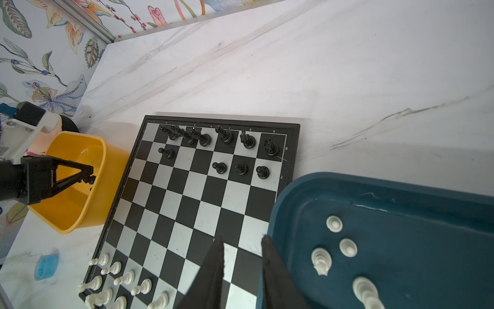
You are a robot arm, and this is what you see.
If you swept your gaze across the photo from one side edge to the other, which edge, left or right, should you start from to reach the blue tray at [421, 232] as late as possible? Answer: left
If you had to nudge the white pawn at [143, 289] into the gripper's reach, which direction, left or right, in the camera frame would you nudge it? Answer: right
